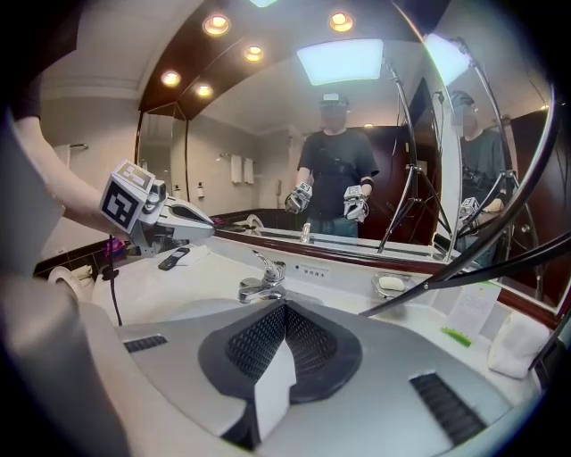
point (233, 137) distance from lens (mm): 1534
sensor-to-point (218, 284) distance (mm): 409
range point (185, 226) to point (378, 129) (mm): 1854
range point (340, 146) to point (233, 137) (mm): 1485
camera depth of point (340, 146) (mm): 763
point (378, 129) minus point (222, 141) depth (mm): -313
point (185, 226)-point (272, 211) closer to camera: point (185, 226)
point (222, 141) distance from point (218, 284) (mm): 1741
